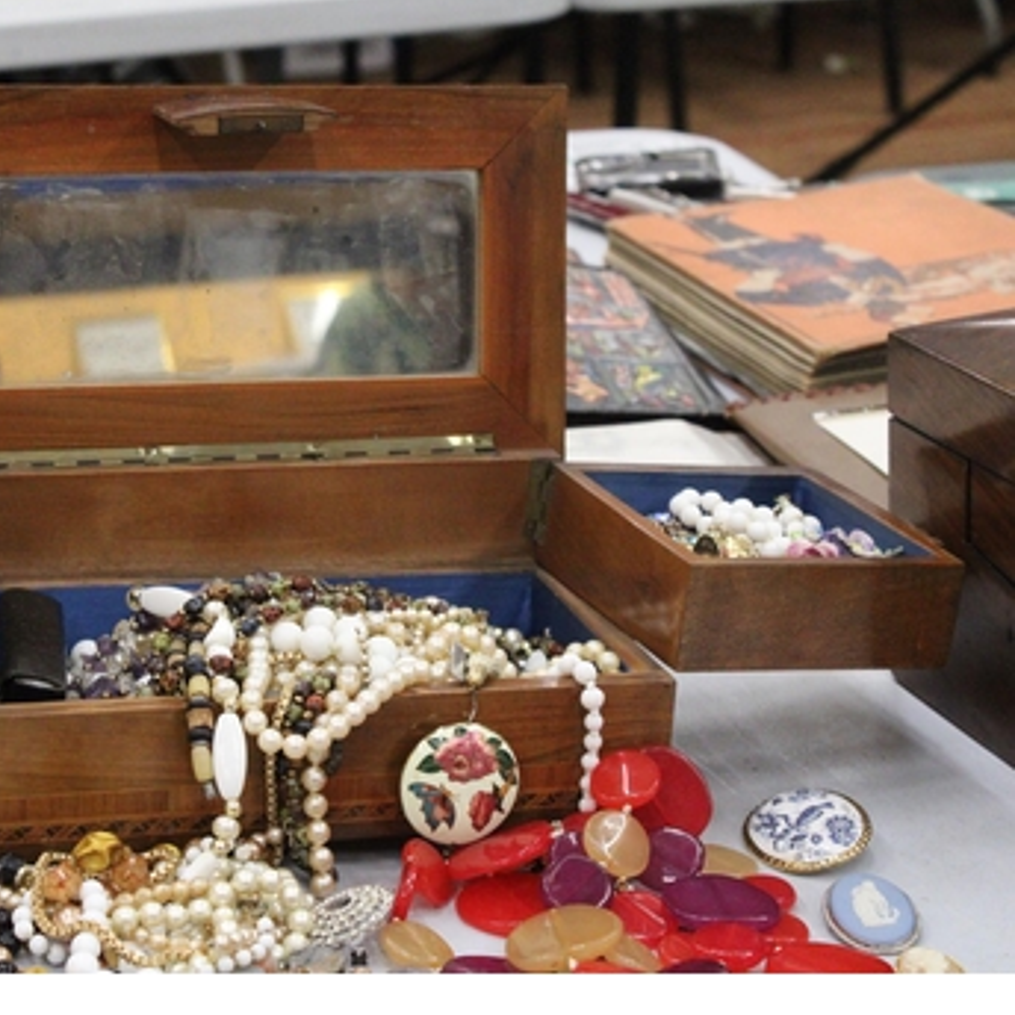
Measured from the camera, the closer of point [671, 281] and the purple plastic disc seen at [721, 901] is the purple plastic disc seen at [721, 901].
The z-distance from the camera to the pendant seen at [458, 783] is 40 inches.
The depth of the wooden jewellery box seen at [281, 429] is 45 inches.
